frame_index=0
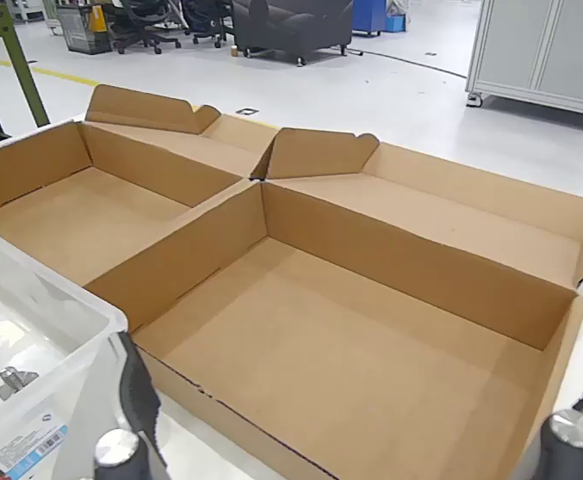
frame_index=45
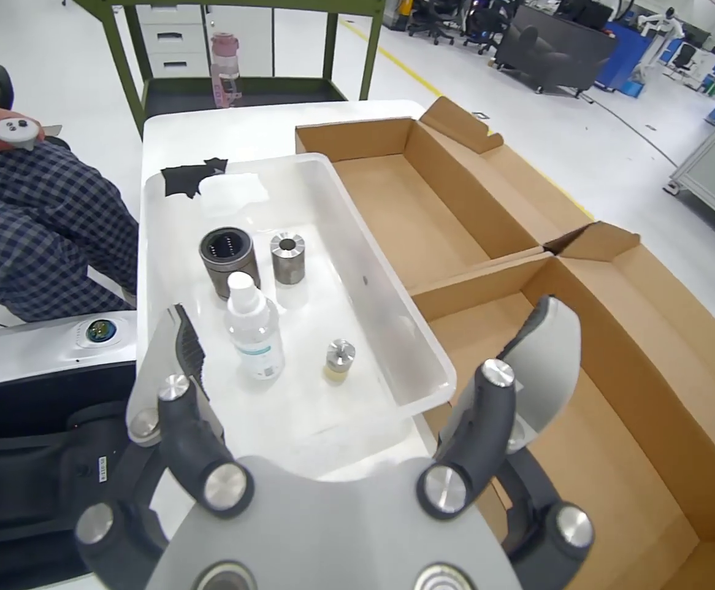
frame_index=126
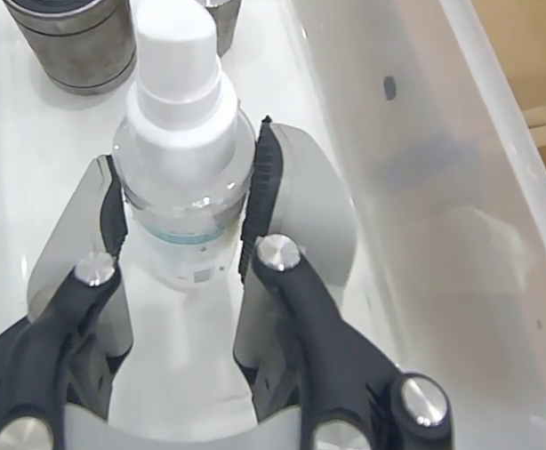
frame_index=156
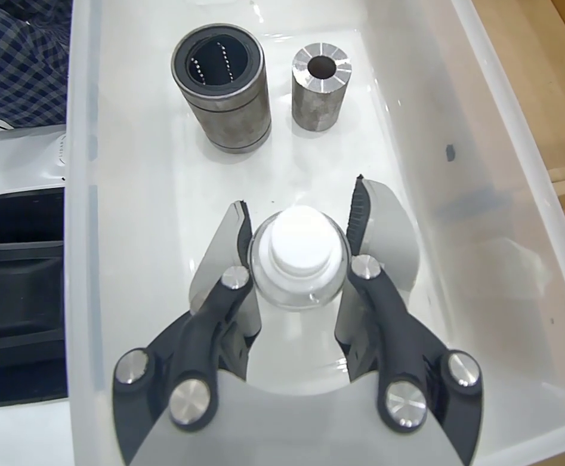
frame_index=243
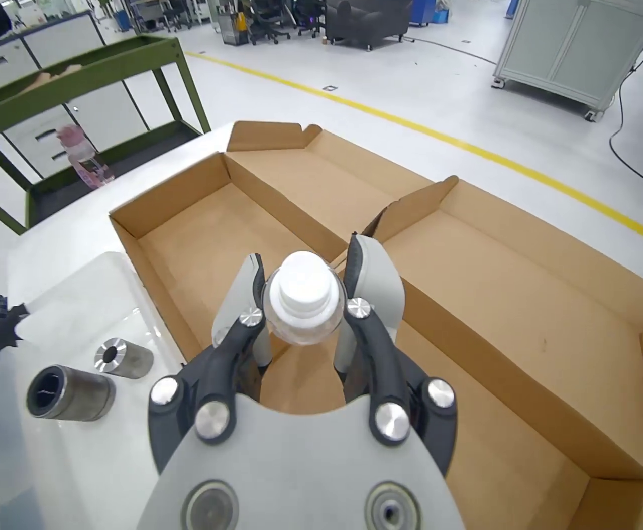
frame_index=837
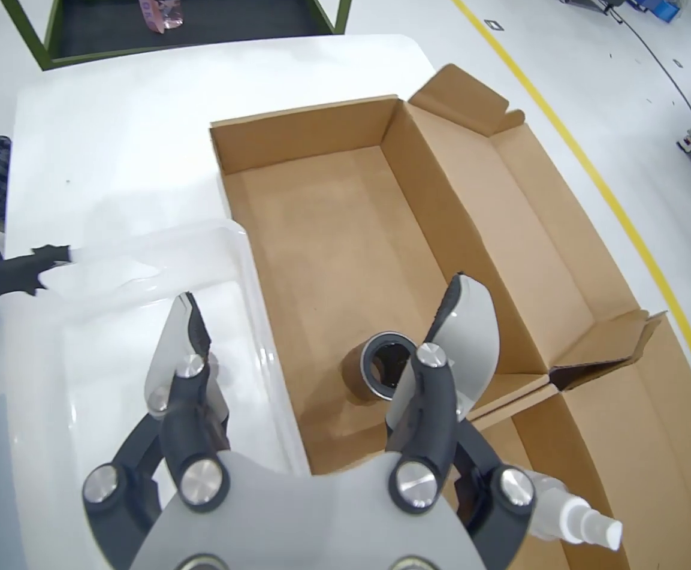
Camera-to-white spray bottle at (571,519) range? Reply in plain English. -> Roughly 15.8 cm.
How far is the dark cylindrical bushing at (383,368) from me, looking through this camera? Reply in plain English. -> Looks like 26.2 cm.
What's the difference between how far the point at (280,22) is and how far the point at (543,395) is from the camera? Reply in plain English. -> Just about 47.6 cm.
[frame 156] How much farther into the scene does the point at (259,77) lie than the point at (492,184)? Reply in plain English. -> About 2.4 cm.
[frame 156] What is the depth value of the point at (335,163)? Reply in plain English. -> The depth is 21.1 cm.
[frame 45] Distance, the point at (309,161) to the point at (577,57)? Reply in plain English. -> Around 376.4 cm.
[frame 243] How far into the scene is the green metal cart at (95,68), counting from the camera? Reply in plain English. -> The green metal cart at (95,68) sits about 54.4 cm away.
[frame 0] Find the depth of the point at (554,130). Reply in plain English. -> Somewhere near 240.0 cm.
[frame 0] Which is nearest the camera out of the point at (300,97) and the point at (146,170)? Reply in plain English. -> The point at (146,170) is closest.
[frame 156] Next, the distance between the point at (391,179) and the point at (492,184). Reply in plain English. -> I'd say 8.6 cm.
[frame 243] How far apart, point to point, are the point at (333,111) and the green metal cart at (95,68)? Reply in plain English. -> Close to 168.7 cm.
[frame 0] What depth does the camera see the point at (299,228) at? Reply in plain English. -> I'd estimate 44.3 cm.
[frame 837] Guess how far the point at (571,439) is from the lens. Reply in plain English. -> It's about 23.9 cm away.
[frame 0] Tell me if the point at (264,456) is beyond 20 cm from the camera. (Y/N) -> Y
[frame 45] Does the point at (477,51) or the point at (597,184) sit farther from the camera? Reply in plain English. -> The point at (477,51).
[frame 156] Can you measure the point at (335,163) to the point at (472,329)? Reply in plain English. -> The distance is about 14.4 cm.
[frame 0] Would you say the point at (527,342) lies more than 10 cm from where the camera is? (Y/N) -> Y
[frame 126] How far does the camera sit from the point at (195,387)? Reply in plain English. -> It's 19.9 cm away.
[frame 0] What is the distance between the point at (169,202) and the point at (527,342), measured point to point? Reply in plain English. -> I'd say 44.2 cm.
